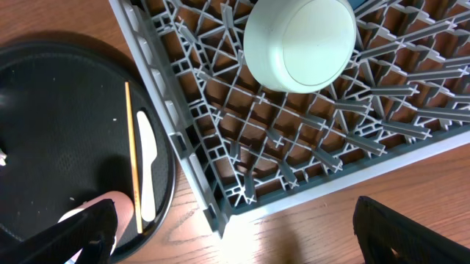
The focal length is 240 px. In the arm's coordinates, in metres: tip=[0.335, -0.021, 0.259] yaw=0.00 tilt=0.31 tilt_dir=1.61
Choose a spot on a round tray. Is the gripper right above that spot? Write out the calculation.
Round tray: at (64, 141)
Spot straight below the gripper: (236, 133)
Gap right in the picture ≈ -0.268 m
Gap up in the picture ≈ -0.015 m
Picture right, in the arm's axes = (cos(yaw), sin(yaw)) = (cos(0.00), sin(0.00)) = (1.000, 0.000)
Picture up, in the arm's axes = (-sin(yaw), cos(yaw)) = (0.000, 1.000)
Move = gap right × picture right + gap up × picture up = -0.268 × (1.000, 0.000) + (-0.015) × (0.000, 1.000) = (-0.268, -0.015) m
Goal = tip + move = (0.335, -0.021) + (-0.268, -0.015) = (0.067, -0.036) m
Distance to move = √((-0.268)² + (-0.015)²) = 0.268 m
Lined up (within 0.02 m)? 0.268 ≥ 0.02, so no
